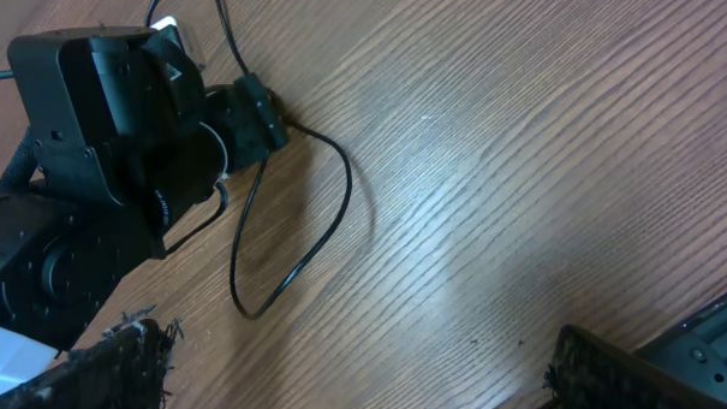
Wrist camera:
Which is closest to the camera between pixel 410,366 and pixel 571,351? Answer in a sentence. Of pixel 410,366 and pixel 571,351, the shallower in depth is pixel 571,351.
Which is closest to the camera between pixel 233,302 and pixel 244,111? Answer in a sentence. Of pixel 233,302 and pixel 244,111, the shallower in depth is pixel 244,111.
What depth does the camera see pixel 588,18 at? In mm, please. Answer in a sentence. Looking through the camera, pixel 588,18 is about 332 mm away.
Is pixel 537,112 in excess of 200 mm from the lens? Yes
